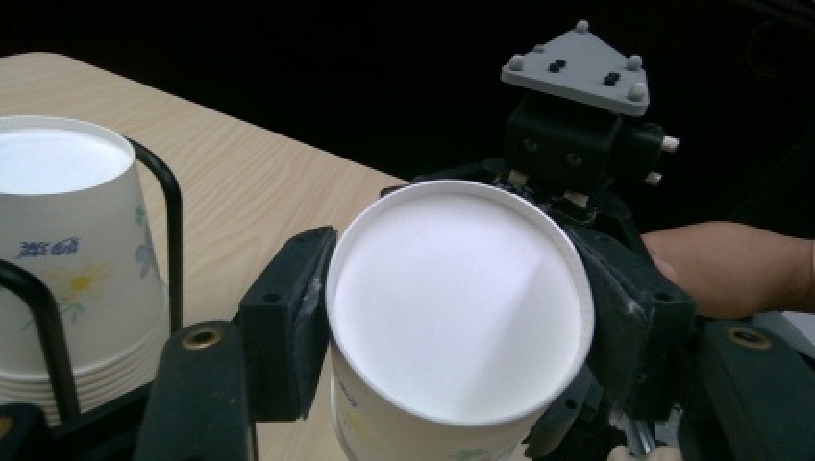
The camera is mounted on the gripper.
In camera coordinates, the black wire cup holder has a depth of 12 cm.
